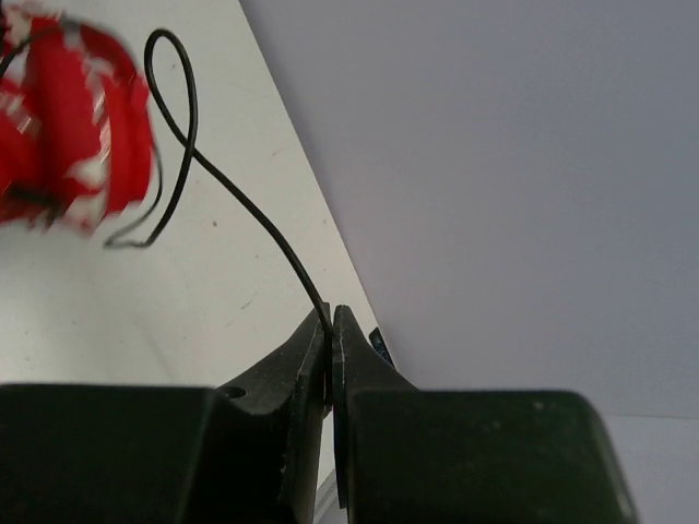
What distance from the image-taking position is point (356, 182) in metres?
0.674

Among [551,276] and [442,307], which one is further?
[442,307]

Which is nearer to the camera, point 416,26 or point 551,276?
point 416,26

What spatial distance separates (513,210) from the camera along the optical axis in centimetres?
55.9

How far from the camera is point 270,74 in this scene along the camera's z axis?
0.669 meters

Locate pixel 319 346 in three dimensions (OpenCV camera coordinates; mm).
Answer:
(-8, 20, 110)

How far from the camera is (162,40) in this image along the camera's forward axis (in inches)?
21.05

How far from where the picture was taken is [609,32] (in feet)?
1.419

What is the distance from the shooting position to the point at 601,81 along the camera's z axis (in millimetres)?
453

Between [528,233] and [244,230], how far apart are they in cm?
37.8

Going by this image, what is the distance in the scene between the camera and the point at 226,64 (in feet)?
1.986

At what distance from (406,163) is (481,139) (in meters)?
0.111

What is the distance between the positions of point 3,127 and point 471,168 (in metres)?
0.498

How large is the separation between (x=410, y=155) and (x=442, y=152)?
1.94 inches

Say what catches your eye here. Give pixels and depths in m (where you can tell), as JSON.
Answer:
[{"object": "thin black cord", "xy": [224, 180]}, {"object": "blurred headphones", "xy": [76, 131], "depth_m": 0.195}]

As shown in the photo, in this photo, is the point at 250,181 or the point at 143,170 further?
the point at 250,181

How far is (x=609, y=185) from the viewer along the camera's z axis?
488 mm

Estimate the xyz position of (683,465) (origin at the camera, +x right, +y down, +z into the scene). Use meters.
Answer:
(0.393, 0.232, 0.499)
